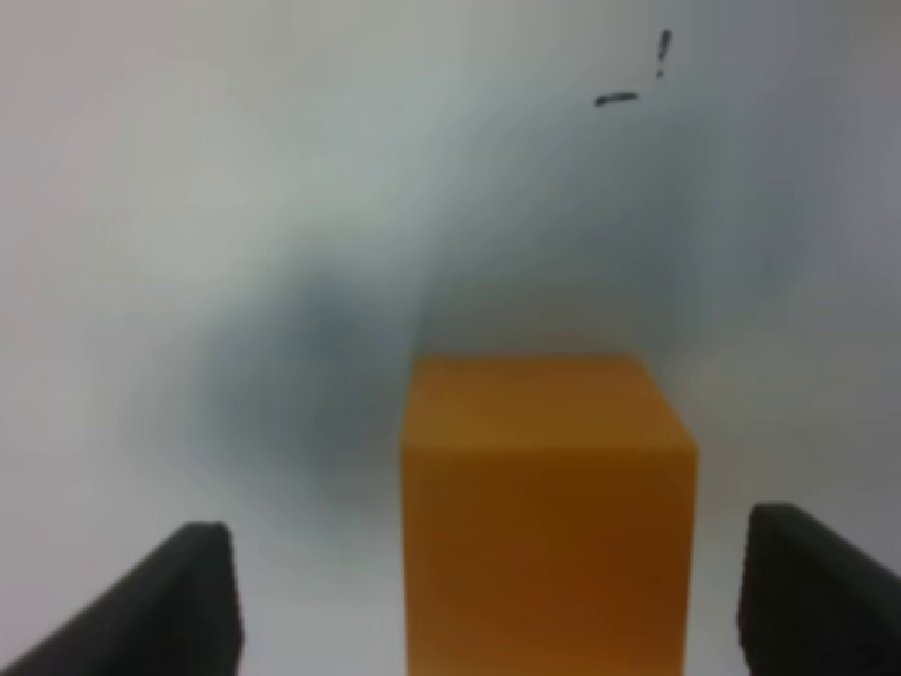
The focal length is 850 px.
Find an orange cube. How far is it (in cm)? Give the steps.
Position in the image: (552, 468)
Edge pixels: (404, 516), (693, 516)
Size in the image = 693 − 404 = 289 px
True size ≈ 3.7 cm
Distance = focal length × true size / size in the image = 850 × 3.7 / 289 = 10.9 cm
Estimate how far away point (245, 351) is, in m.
0.148
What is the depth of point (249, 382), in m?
0.150
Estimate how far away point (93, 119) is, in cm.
13.8
